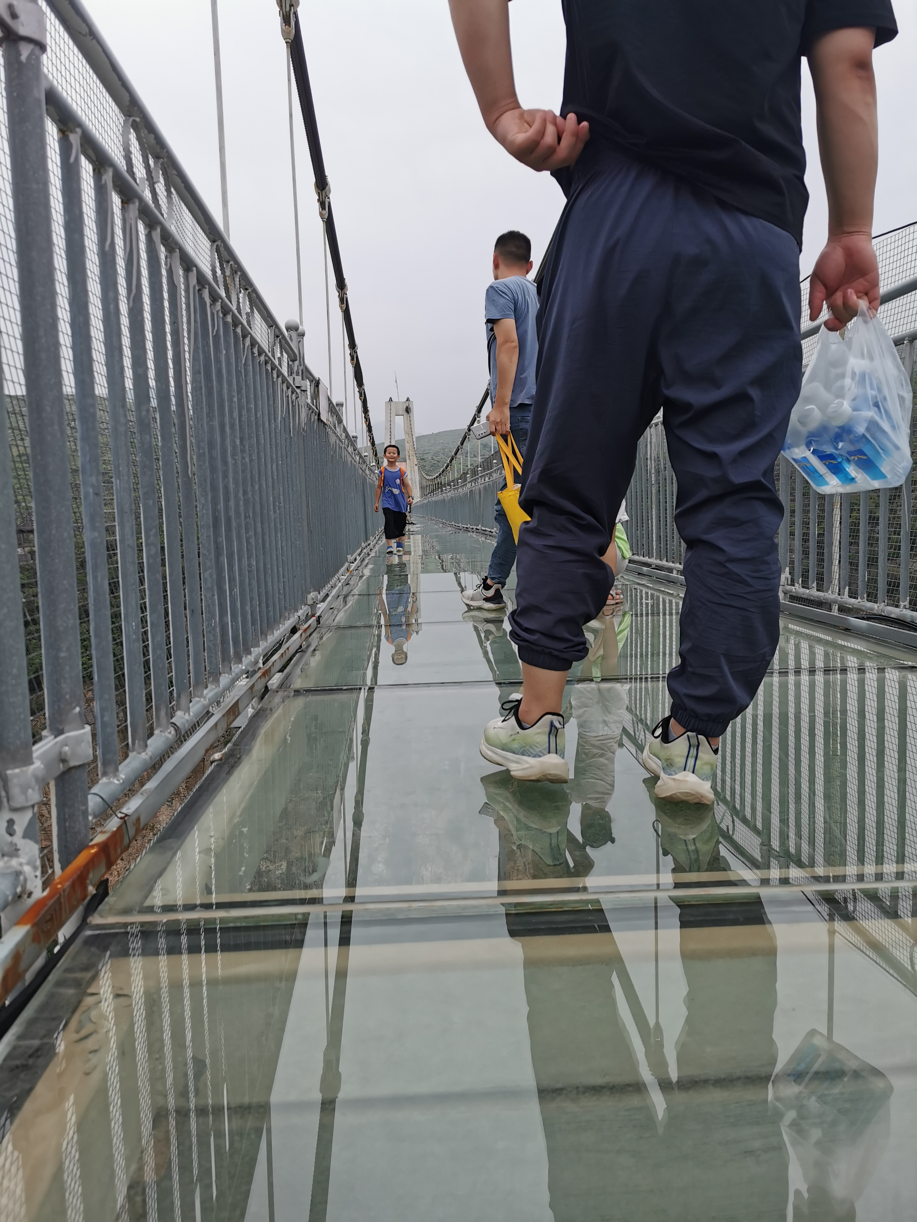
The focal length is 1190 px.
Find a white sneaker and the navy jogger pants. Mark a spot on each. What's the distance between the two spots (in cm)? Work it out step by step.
White sneaker: pixel (680, 765), depth ≈ 202.2 cm
Navy jogger pants: pixel (715, 396), depth ≈ 191.7 cm
Gap in the image plane ≈ 60.9 cm
Depth gap = 202.2 - 191.7 = 10.5 cm
Total distance = √(gap in the image plane² + depth gap²) = √(60.9² + 10.5²) = 61.8 cm
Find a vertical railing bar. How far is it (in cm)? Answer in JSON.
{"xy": [90, 461], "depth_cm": 186.5}
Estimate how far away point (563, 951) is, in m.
1.594
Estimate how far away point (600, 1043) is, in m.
1.454
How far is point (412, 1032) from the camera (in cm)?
147.6
